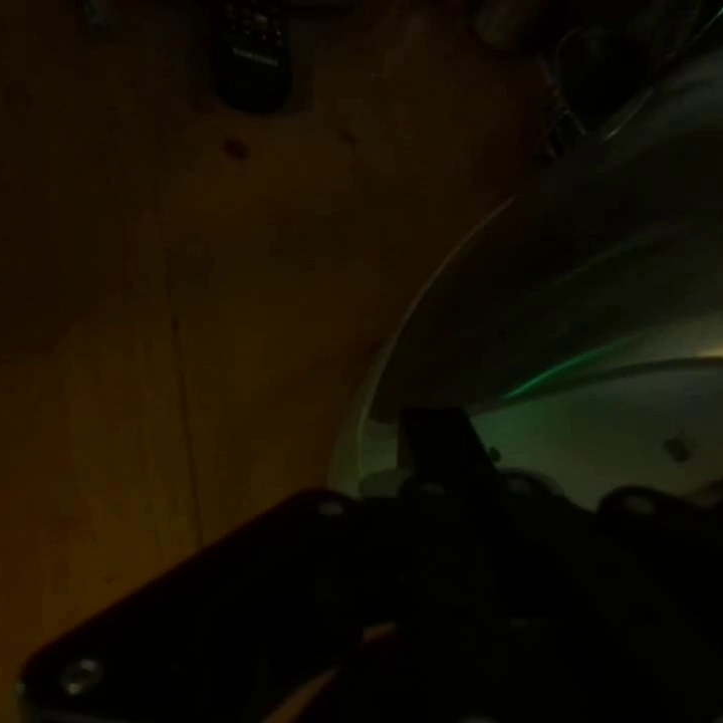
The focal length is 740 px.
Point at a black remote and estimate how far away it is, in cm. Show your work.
Position in the image: (252, 38)
Edges: (212, 56), (289, 56)
Span in pixels = 289 − 212 = 77 px
Actual span ≈ 4.3 cm
Distance from the camera = focal length × actual span / span in pixels = 740 × 4.3 / 77 = 41.3 cm
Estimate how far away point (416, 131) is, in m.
0.447
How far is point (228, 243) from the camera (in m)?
0.349
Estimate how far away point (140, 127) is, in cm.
36.3
